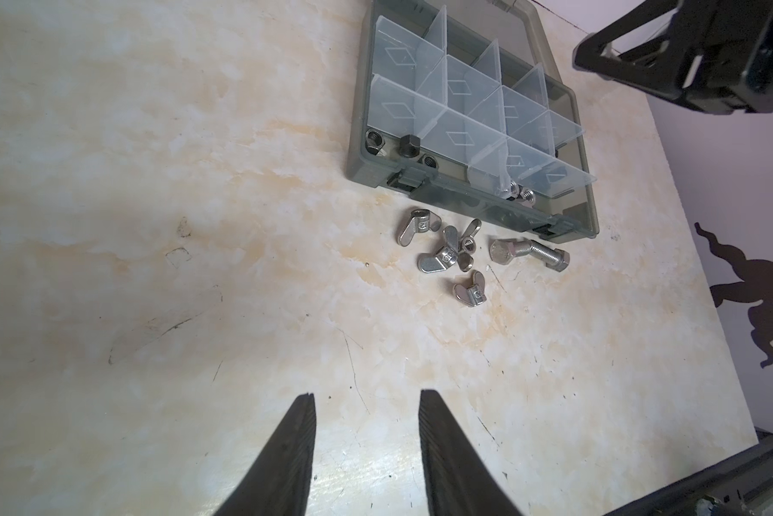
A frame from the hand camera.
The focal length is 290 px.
Tell me the gap between the fingertips and the large silver threaded bolt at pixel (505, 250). Answer in centimetres. Digits only. Answer: 26.0
